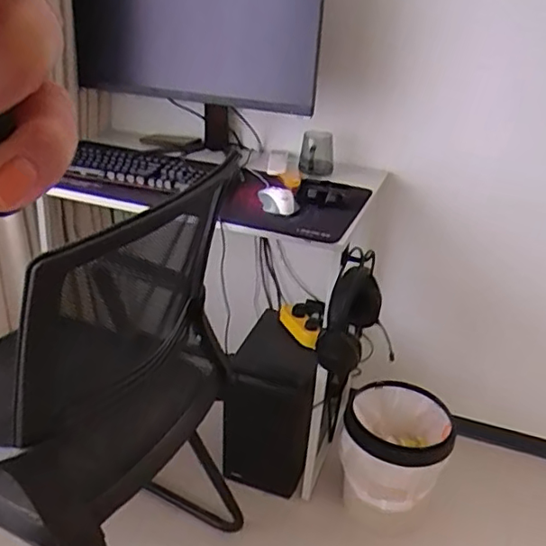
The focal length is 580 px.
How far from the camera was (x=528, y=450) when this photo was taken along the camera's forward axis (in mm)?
1696

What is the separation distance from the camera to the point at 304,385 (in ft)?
4.356

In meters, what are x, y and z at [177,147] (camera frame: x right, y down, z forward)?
(-0.282, -0.373, 1.717)

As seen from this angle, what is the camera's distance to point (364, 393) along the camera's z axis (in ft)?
4.812

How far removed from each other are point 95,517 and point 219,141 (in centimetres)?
102.9

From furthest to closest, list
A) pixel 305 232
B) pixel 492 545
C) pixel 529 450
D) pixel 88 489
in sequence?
pixel 529 450, pixel 492 545, pixel 305 232, pixel 88 489

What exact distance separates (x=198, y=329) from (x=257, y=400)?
0.334m

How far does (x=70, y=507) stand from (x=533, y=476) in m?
1.258

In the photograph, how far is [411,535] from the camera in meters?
1.443

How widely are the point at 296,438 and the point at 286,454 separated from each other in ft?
0.216

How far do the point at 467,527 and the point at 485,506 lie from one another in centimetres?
8.4

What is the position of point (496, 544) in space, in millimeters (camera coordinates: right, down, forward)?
(554, 672, 1438)

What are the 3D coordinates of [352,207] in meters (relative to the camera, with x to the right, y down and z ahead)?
(0.165, -0.135, 1.205)

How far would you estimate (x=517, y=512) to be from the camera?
59.09 inches

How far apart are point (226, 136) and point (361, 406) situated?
80.2cm

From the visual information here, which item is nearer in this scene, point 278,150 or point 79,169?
point 79,169

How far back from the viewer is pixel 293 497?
1520 mm

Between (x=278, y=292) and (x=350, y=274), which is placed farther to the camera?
(x=278, y=292)

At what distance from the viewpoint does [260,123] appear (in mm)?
1497

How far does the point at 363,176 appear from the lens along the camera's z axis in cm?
161.5

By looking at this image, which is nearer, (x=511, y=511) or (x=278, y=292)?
(x=511, y=511)

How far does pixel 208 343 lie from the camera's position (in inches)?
46.83

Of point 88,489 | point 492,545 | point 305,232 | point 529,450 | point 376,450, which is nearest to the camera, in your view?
point 88,489
